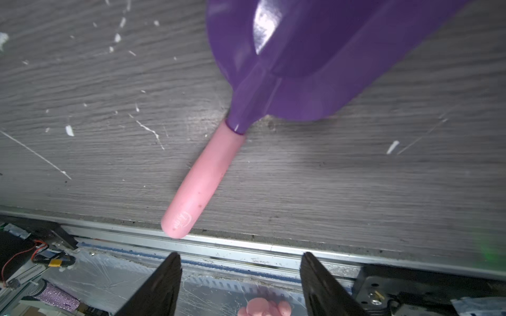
[INFO] the pink handle at pixel column 203, row 180 width across: 2.1 cm
[INFO] camera-to-pink handle at pixel column 203, row 180 distance: 11.2 cm
